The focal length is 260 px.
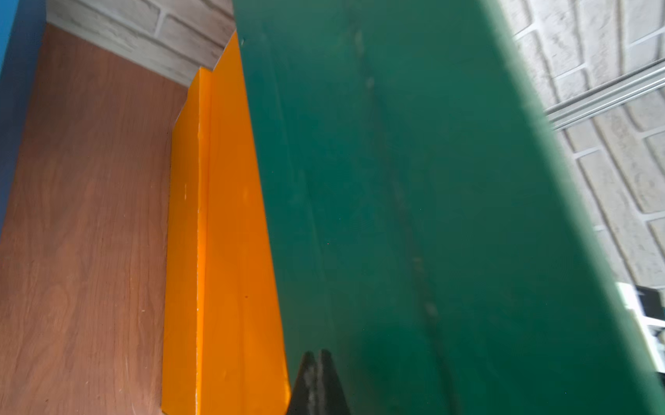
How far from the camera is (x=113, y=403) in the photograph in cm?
24.2

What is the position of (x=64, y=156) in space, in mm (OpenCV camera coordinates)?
(-293, -52, 270)

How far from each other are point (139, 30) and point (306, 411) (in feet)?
1.559

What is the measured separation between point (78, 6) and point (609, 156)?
0.930 meters

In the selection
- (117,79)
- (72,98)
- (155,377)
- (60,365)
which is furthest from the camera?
(117,79)

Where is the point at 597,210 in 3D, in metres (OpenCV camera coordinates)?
(0.539, 0.005, 0.564)

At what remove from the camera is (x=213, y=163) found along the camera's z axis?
0.240 meters

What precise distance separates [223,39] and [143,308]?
0.354 meters

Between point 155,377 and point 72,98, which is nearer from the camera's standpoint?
point 155,377

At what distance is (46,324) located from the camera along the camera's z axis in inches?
8.91

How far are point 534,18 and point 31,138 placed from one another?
2.209 feet

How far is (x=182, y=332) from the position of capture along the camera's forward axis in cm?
23.7

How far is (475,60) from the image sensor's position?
2.54 inches

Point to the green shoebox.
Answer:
(395,213)

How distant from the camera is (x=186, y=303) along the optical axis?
233 mm

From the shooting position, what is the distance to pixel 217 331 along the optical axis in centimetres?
18.4

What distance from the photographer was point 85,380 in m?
0.233

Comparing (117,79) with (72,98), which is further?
(117,79)
